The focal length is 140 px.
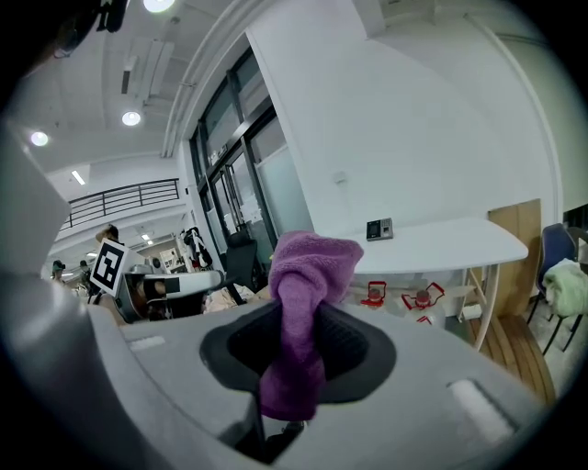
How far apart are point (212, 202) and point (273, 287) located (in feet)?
11.892

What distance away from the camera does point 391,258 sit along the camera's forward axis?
1.665ft

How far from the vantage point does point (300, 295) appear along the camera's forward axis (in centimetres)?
9.6

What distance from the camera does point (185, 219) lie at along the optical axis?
4.126m

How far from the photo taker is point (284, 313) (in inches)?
3.68

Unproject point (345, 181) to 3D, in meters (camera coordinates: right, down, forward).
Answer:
(0.414, -0.429, 1.070)

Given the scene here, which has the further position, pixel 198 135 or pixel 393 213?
pixel 198 135

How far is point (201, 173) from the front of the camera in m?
3.302

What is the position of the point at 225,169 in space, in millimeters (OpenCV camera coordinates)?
(-1390, -1270, 2449)

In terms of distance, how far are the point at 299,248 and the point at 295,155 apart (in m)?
1.366

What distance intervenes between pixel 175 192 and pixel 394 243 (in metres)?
5.692

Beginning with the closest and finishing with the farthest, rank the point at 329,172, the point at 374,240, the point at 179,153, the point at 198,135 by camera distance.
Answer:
the point at 374,240
the point at 329,172
the point at 198,135
the point at 179,153

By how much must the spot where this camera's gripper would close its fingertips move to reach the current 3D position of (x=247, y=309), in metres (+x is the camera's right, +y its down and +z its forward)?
(-0.024, -0.004, -0.026)

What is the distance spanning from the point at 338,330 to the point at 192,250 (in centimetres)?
422.8

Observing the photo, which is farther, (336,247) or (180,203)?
(180,203)

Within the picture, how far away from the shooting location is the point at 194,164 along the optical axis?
11.123ft

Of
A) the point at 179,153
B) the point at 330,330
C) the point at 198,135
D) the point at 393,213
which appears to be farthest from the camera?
the point at 179,153

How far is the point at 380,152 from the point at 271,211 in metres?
1.640

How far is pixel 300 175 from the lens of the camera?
1272 mm

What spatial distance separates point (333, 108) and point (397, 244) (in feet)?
3.836

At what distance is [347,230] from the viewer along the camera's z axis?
3.846 ft

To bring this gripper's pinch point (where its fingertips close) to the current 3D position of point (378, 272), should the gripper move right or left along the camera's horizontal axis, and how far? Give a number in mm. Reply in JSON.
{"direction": "right", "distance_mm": 315}

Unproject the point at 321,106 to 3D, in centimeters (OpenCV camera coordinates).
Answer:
(22.5, -113.0, 96.8)

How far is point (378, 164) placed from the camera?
0.887 m

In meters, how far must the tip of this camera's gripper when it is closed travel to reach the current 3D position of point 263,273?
2.725

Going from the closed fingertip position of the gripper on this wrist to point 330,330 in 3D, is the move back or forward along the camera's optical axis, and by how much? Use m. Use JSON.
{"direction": "back", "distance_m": 0.027}

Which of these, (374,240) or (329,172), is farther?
(329,172)
